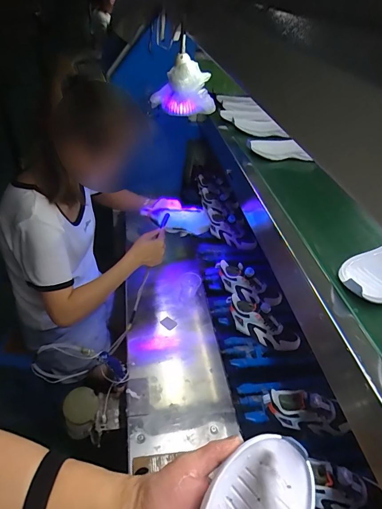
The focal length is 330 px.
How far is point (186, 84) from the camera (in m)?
0.686
